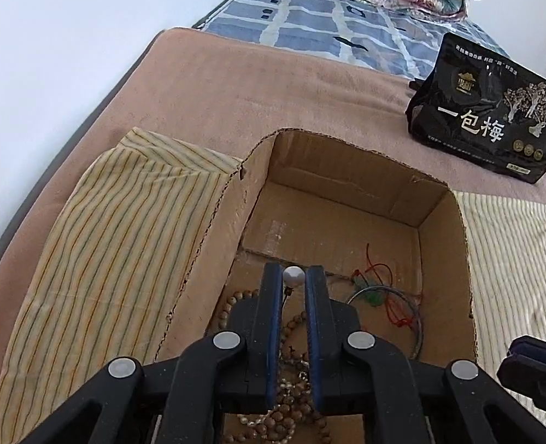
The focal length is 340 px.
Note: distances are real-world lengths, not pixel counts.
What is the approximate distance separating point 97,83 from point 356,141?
0.322m

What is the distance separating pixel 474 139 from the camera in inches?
14.99

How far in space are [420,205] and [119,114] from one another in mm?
331

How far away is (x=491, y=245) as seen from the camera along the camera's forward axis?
30.9 cm

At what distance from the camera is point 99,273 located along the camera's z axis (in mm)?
228

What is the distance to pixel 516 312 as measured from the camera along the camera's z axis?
0.259 m

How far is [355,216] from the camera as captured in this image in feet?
0.978

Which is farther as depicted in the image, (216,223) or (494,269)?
(494,269)

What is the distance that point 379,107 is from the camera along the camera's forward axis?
1.456 ft

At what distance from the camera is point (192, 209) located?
0.278 m

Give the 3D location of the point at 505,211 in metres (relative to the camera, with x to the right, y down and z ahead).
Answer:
(0.287, -0.006, 0.346)

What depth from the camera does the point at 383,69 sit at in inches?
21.85

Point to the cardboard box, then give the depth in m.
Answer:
(464, 259), 0.216 m

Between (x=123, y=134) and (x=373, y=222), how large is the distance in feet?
0.873

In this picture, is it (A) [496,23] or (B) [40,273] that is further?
(A) [496,23]

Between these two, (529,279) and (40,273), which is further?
(529,279)

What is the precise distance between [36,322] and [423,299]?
0.301 meters

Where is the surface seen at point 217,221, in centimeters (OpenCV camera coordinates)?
(-3.5, 0.0, 20.8)
